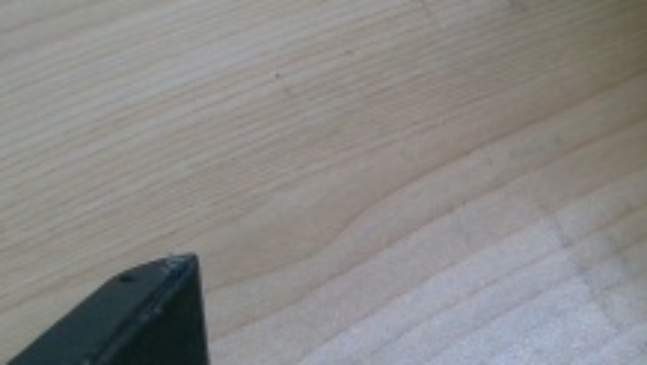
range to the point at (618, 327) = 120 millimeters
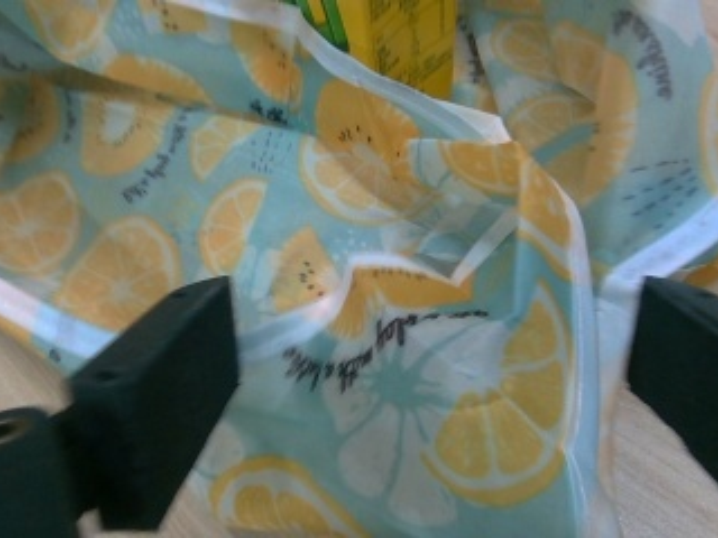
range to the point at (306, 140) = 155 millimeters
